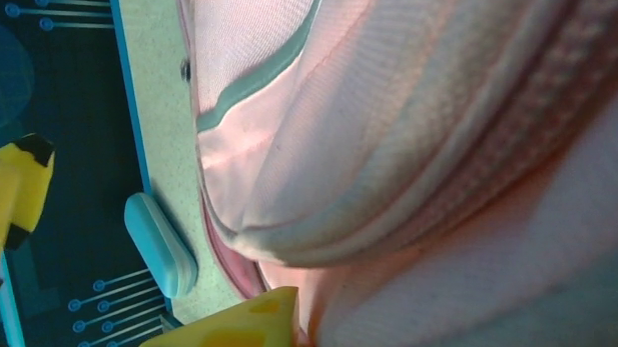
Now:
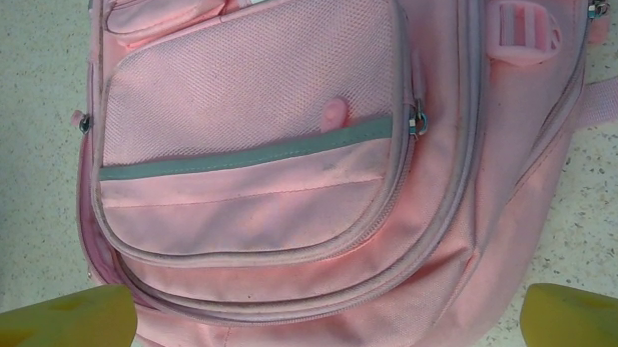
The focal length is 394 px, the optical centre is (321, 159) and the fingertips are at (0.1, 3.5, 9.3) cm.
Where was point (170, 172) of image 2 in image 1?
[236, 100]
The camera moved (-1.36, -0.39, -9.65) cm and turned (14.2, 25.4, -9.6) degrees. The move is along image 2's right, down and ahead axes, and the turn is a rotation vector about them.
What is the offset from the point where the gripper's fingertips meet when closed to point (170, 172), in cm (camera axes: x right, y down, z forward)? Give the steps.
Match in image 1: (236, 100)
Lens distortion: small
With the camera's turn undone = (236, 100) rotated by (-14.2, -25.4, 9.6) degrees = (27, 164)
Disparity in x = 27 − 170 = -143 px
Pixels from centre = 27 − 321 = -294 px
Depth = (focal length × move right − pixels from centre × move ahead) ÷ disparity = (394 × (-1.36) − (-294) × (-9.65)) ÷ (-143) = (-535.84 − 2837.1) ÷ (-143) = -3372.94 ÷ (-143) = 23.6 cm
Right of the camera = (x − centre x) × depth ÷ focal length = (170 − 321) × 23.6 ÷ 394 = -9.0 cm
Down from the camera = (y − centre y) × depth ÷ focal length = (172 − 159) × 23.6 ÷ 394 = 0.8 cm
Offset = (right, down, depth) − fingertips = (-9.0, 0.8, 23.6) − (0.1, 3.5, 9.3) = (-9.1, -2.7, 14.3) cm
Would closing now pinch that exact spot? no
